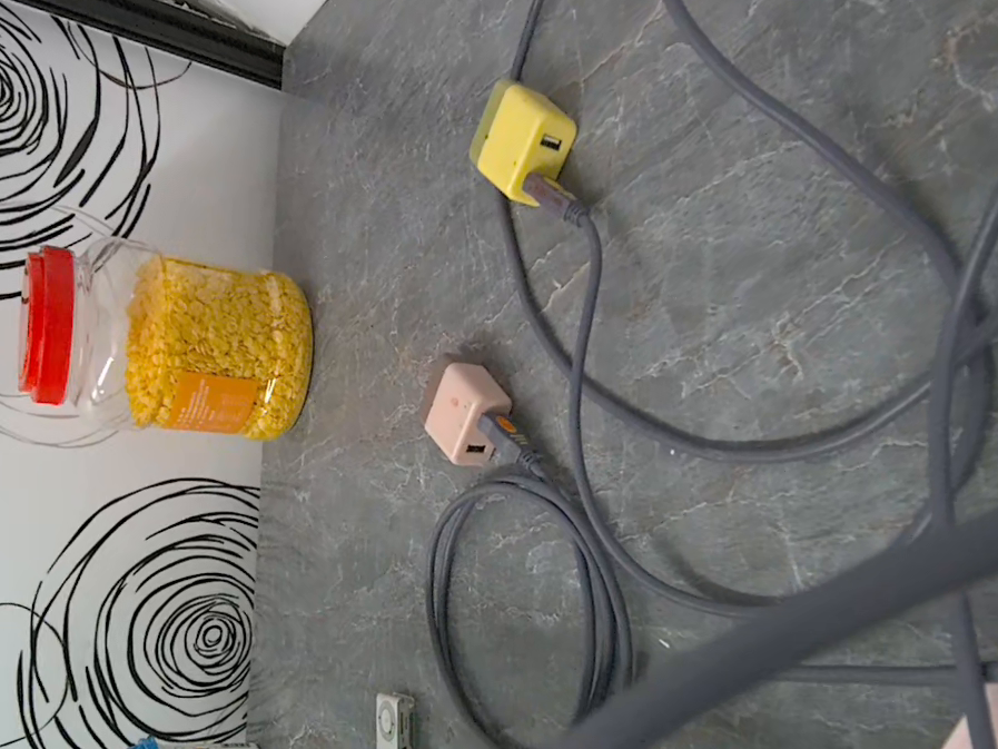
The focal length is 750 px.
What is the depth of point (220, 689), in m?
0.769
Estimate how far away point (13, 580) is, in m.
0.667
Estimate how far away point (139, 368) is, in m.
0.566
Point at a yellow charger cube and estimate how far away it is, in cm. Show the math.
Pixel: (526, 134)
Endpoints: (479, 125), (563, 162)
Span in the image = sqrt((563 - 479)**2 + (162 - 125)**2) = 92 px
Physical span ~ 4.7 cm
Depth = focal length * physical span / span in the image = 750 * 4.7 / 92 = 38.3 cm
